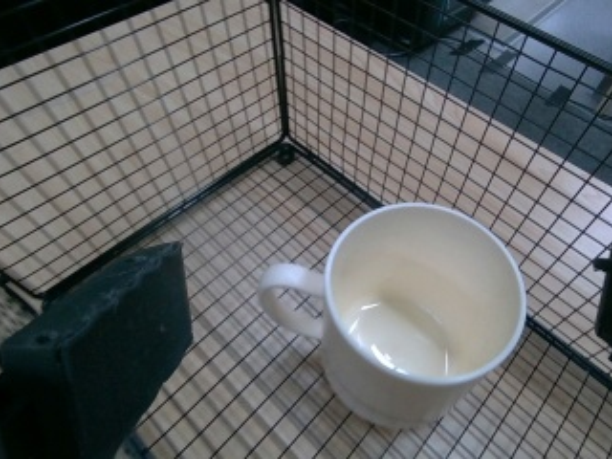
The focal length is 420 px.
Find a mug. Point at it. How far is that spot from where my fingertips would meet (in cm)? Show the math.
Where the fingertips would meet: pixel (389, 261), depth ~ 11.2 cm
Mug: pixel (425, 306), depth ~ 24.7 cm
Forward = object depth - fingertip depth = 24.7 - 11.2 = 13.5 cm
Right of the fingertips ~ 3.2 cm
Down from the fingertips ~ 3.7 cm
Total distance = sqrt(forward**2 + right**2 + down**2) = sqrt(13.5**2 + 3.2**2 + 3.7**2) = 14.4 cm
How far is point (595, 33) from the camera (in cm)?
135.7
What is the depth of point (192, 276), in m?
0.268
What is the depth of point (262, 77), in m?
0.387
